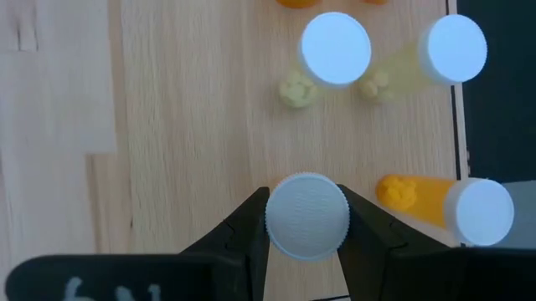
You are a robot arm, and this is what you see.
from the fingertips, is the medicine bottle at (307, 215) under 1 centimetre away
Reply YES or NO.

NO

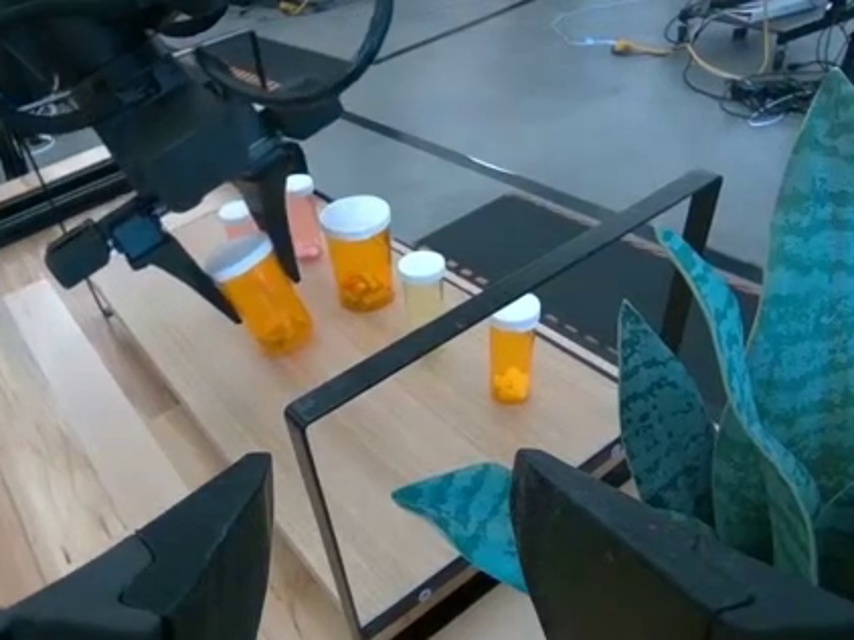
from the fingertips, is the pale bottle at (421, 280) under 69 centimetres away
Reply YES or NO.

YES

